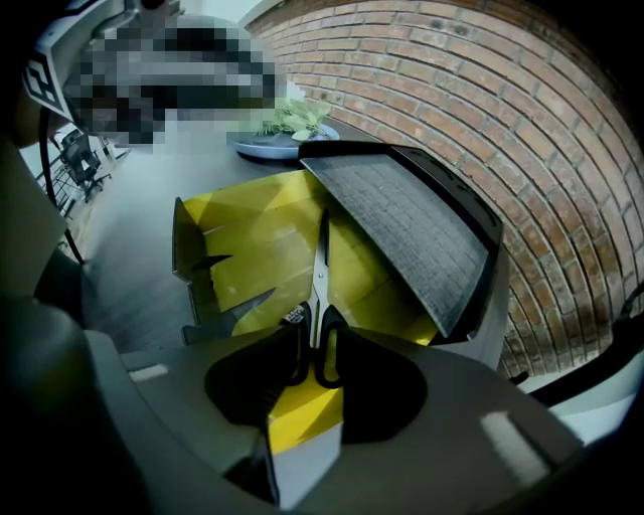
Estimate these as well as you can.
The scissors seen at column 320, row 267 — depth? Use a full sentence. The scissors seen at column 320, row 267 sits 13.9cm from the camera.
Based on this photo, what's the distance between the scissors seen at column 320, row 267 and the yellow container seen at column 247, row 236? Use a full sentence. Between the scissors seen at column 320, row 267 and the yellow container seen at column 247, row 236, the distance is 8.4cm.
Is point column 393, row 313 or the yellow container seen at column 247, row 236 the nearer one? Use a full sentence. The nearer to the camera, of point column 393, row 313 and the yellow container seen at column 247, row 236, is point column 393, row 313.
Checking: how far is point column 290, row 187 from my camera right now? Use a full sentence. Looking through the camera, point column 290, row 187 is about 16.5cm away.
distance from point column 425, row 336 to point column 302, row 274? Use a full sentence. The 3D distance between point column 425, row 336 and point column 302, row 274 comes to 11.1cm.
When you look at this photo, can you tell me which of the two, point column 302, row 274 or point column 331, row 220, is positioned farther away from the camera that took it? Use a full sentence. Of the pair point column 302, row 274 and point column 331, row 220, the one farther out is point column 331, row 220.
